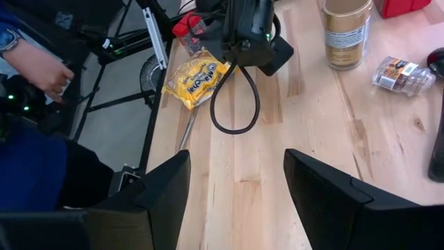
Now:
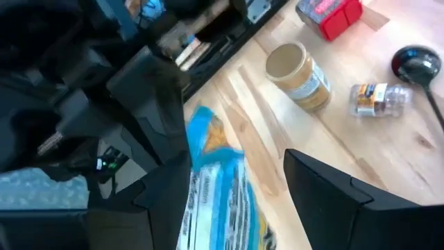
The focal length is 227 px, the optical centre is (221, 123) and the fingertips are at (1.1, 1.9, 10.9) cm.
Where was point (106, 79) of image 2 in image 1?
out of view
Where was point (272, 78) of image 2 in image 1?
[327, 11]
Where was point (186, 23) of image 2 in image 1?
out of view
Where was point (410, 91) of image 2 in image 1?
[434, 78]
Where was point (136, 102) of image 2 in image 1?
out of view
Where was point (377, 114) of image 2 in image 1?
[394, 89]
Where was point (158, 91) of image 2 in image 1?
out of view
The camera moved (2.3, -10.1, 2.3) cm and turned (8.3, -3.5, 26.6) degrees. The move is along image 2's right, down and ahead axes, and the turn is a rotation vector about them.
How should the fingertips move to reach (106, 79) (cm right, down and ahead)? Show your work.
Same point in image 1: out of view, so can't triangulate
Estimated depth ≈ 12.7 cm
Right of the camera = (x - centre x) * depth / focal length = (106 - 221) * 12.7 / 227 = -6.4 cm
Down from the camera = (y - centre y) * depth / focal length = (79 - 123) * 12.7 / 227 = -2.5 cm
Offset = (right, down, depth) - fingertips = (-6.4, -2.5, 12.7) - (1.1, 1.9, 10.9) = (-7.5, -4.4, 1.8) cm
Between the fingers? no
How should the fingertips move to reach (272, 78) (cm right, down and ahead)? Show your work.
Same point in image 1: (327, 11)
Lens distortion: small
With the camera's turn undone = (327, 11) rotated by (-8.3, 3.5, -26.6) degrees = (284, 10)
Parallax in y = 10 - 78 = -68 px
Pixels from centre = 10 - 123 = -113 px
Depth = (focal length * move down - pixels from centre * move ahead) / parallax = (227 * (-10.1) - (-113) * 2.3) / (-68) = (-2292.7 - (-259.9)) / (-68) = -2032.8 / (-68) = 29.9 cm
Right of the camera = (x - centre x) * depth / focal length = (272 - 221) * 29.9 / 227 = 6.7 cm
Down from the camera = (y - centre y) * depth / focal length = (78 - 123) * 29.9 / 227 = -5.9 cm
Offset = (right, down, depth) - fingertips = (6.7, -5.9, 29.9) - (1.1, 1.9, 10.9) = (5.6, -7.8, 19.0) cm
Between the fingers? no
